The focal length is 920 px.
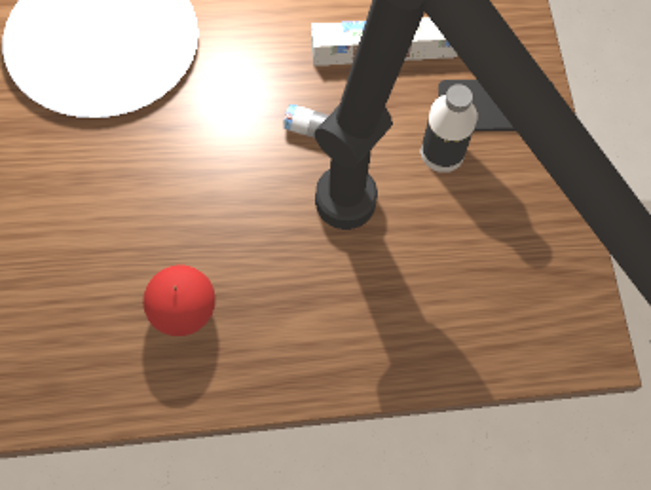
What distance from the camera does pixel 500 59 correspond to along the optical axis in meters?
0.66

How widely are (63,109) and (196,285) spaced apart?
0.32 m

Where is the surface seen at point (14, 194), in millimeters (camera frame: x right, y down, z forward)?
(-373, -61, 1127)

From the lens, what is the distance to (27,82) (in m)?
1.17

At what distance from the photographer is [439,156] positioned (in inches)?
44.00

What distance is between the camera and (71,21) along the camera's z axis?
1.22m

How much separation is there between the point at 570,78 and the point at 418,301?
1418 mm

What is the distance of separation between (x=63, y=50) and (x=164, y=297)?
40.0 centimetres

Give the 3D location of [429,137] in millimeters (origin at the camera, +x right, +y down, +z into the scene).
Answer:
(127, -130, 1100)

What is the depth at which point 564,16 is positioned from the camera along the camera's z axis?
238.4 cm

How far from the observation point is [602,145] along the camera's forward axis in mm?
2238

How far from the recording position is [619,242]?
69.6 cm

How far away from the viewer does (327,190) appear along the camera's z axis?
1.10 meters
